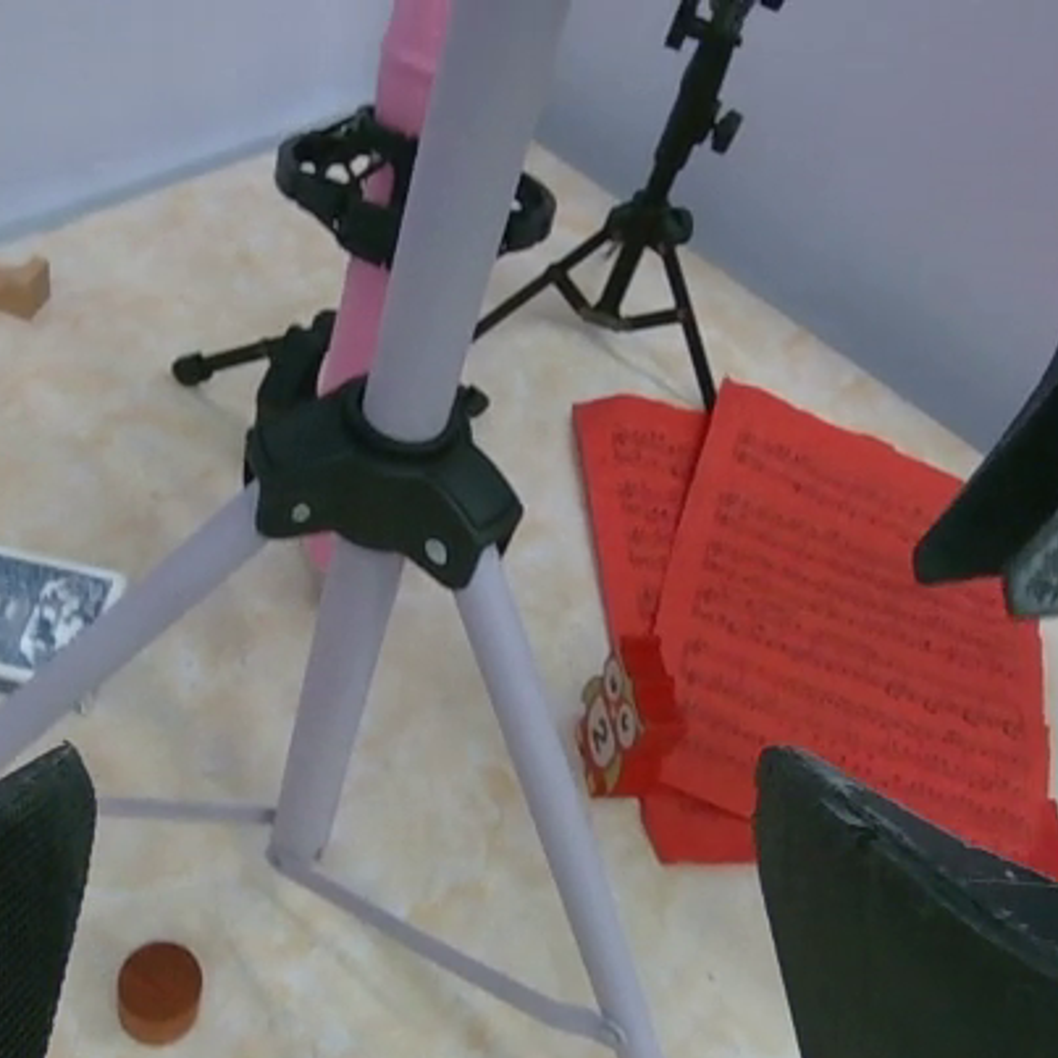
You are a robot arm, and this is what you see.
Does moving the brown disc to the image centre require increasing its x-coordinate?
yes
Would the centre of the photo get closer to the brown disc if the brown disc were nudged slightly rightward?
yes
